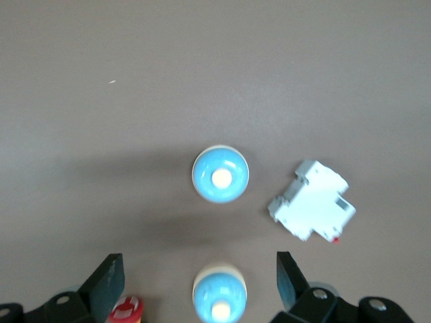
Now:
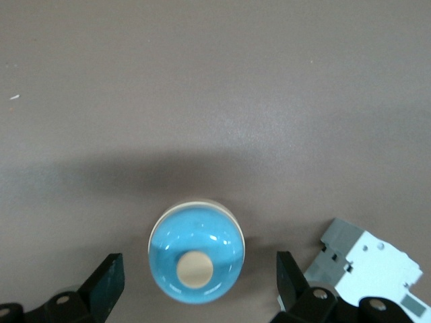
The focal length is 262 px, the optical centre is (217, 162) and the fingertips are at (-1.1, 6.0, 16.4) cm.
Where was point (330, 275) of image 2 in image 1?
[297, 188]
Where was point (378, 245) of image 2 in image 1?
[323, 169]
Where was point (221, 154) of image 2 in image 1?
[235, 119]
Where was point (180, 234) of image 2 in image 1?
[213, 161]
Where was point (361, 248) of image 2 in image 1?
[314, 171]
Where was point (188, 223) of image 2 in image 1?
[217, 155]
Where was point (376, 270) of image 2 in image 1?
[322, 183]
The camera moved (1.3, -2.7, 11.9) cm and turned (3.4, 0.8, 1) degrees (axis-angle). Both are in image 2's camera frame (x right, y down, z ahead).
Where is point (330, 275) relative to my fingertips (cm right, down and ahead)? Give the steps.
Same point in image 1: (297, 188)
Lens distortion: small
Without the rotation = (297, 188) rotated by (-3.4, -0.8, -1) degrees = (294, 202)
Parallax in y = 202 - 275 = -73 px
Pixels from centre = 202 - 162 = 40 px
Depth = (focal length × move down - pixels from centre × move ahead) / parallax = (262 × (-2.7) - 40 × 11.9) / (-73) = (-707.4 - 476) / (-73) = -1183.4 / (-73) = 16.2 cm
Right of the camera ≈ 7.1 cm
Down from the camera ≈ 7.1 cm
Offset = (right, down, depth) - fingertips = (7.1, 7.1, 16.2) - (-1.1, 6.0, 16.4) = (8.2, 1.1, -0.2) cm
Is that point where the fingertips would close? no
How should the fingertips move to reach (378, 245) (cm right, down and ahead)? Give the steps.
Same point in image 1: (323, 169)
Lens distortion: small
Without the rotation = (323, 169) rotated by (-3.4, -0.8, -1) degrees = (319, 183)
Parallax in y = 183 - 245 = -62 px
Pixels from centre = 183 - 162 = 21 px
Depth = (focal length × move down - pixels from centre × move ahead) / parallax = (262 × (-2.7) - 21 × 11.9) / (-62) = (-707.4 - 249.9) / (-62) = -957.3 / (-62) = 15.4 cm
Right of the camera ≈ 9.6 cm
Down from the camera ≈ 5.0 cm
Offset = (right, down, depth) - fingertips = (9.6, 5.0, 15.4) - (-1.1, 6.0, 16.4) = (10.7, -1.0, -1.0) cm
Is that point where the fingertips would close? no
